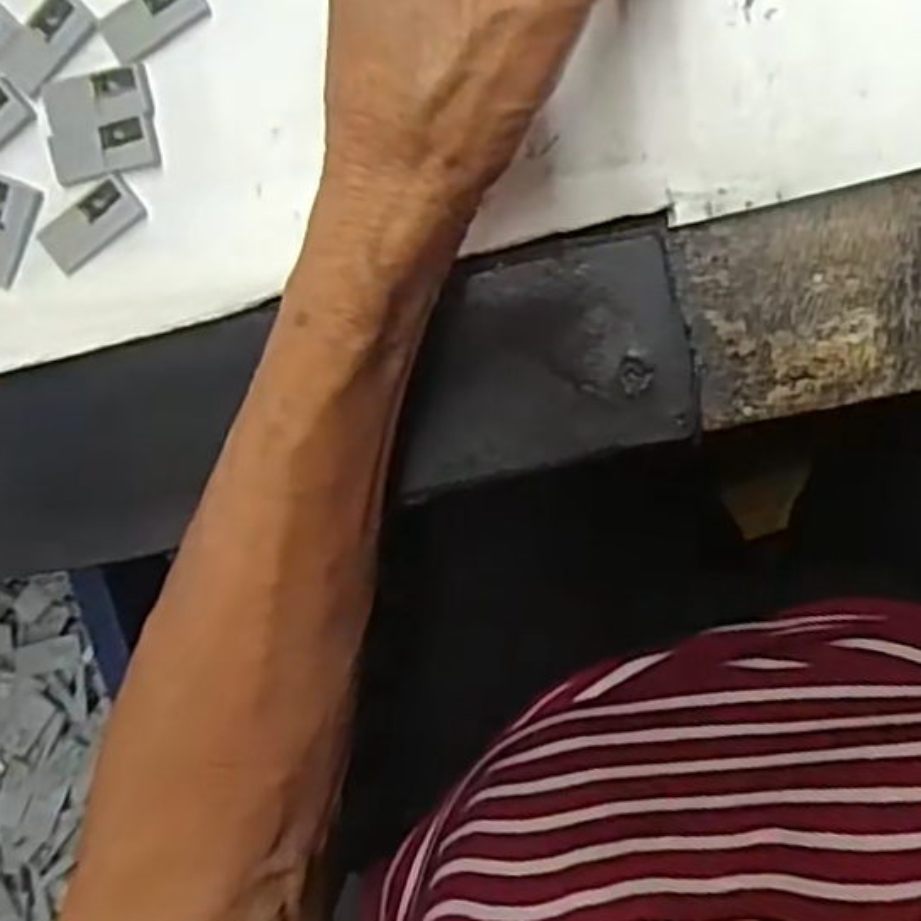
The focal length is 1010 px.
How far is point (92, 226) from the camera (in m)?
0.269
